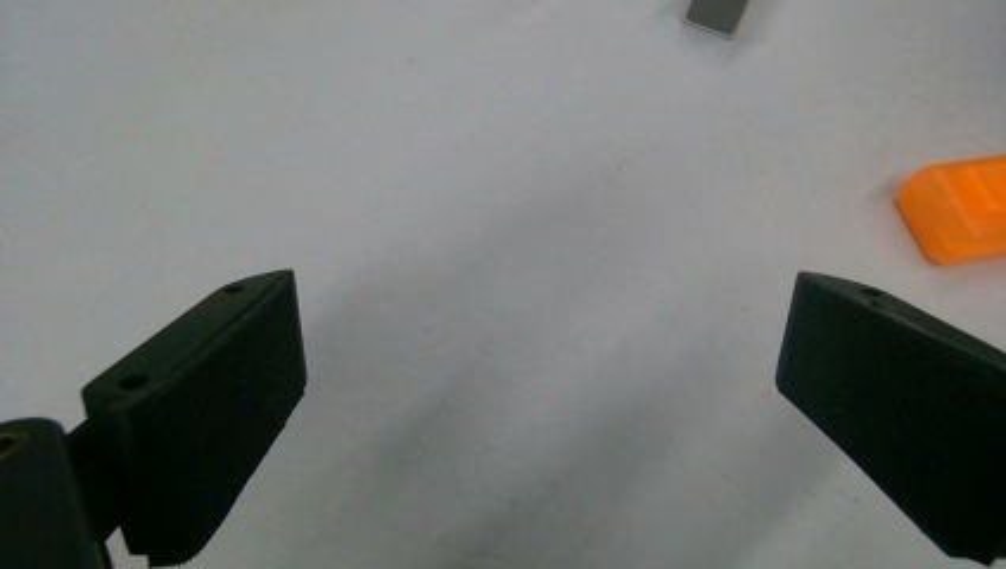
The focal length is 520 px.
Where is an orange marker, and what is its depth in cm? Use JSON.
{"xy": [952, 195], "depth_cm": 13.1}
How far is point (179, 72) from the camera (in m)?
0.17
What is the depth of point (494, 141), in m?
0.16
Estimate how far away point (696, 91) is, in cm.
16.6
